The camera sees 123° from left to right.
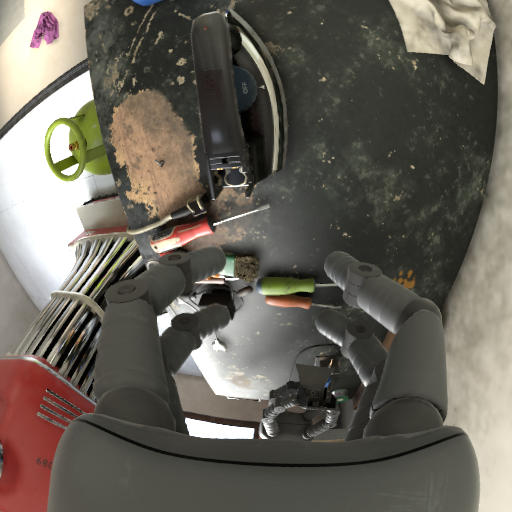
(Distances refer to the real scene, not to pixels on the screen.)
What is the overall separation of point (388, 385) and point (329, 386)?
642 millimetres

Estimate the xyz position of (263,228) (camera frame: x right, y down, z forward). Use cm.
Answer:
(1.1, -3.9, 34.0)

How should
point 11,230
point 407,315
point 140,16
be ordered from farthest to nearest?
point 11,230 > point 140,16 > point 407,315

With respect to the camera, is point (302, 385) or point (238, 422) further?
point (238, 422)

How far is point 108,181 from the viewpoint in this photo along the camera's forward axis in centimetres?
78.6

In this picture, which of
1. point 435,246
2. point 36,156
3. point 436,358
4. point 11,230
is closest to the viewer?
point 436,358

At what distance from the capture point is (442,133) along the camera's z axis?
21.7 cm

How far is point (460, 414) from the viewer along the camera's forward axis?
0.251 metres

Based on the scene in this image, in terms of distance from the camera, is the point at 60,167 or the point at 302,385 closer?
the point at 302,385

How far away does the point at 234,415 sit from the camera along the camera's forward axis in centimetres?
135.2

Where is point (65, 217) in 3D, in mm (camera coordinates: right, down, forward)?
(-949, -192, 916)

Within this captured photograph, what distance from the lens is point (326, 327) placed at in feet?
0.419

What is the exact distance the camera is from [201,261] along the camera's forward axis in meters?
0.114

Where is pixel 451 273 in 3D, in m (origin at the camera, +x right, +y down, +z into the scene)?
(0.360, 0.032, 0.337)

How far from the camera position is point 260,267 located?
15.05 inches

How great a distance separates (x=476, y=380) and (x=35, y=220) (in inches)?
72.69

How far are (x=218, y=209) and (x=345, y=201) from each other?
0.176 metres

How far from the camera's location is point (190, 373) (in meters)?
1.621

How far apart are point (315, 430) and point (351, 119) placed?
44.0 centimetres

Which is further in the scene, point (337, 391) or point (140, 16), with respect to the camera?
point (337, 391)

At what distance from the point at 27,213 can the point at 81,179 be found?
0.633 m

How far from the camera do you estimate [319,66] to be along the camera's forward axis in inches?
8.07

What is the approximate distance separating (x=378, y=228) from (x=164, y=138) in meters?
0.324
